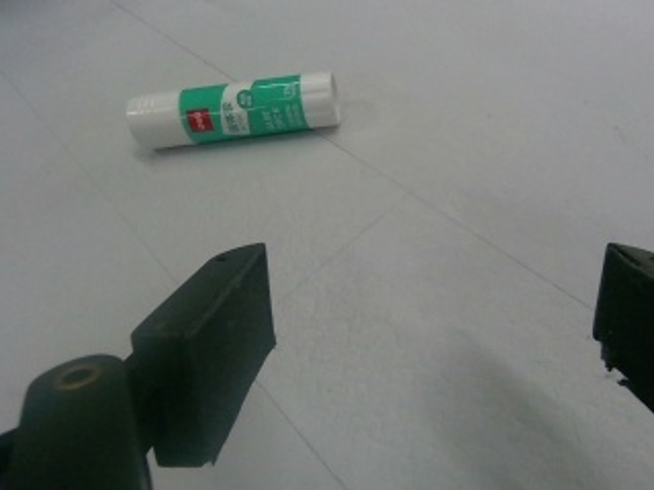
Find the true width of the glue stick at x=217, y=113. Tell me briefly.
The glue stick at x=217, y=113 measures 0.024 meters across.
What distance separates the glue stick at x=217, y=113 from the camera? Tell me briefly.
Relative to the camera, the glue stick at x=217, y=113 sits at a depth of 0.202 meters.
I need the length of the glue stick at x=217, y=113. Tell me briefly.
The maximum extent of the glue stick at x=217, y=113 is roughly 0.098 meters.
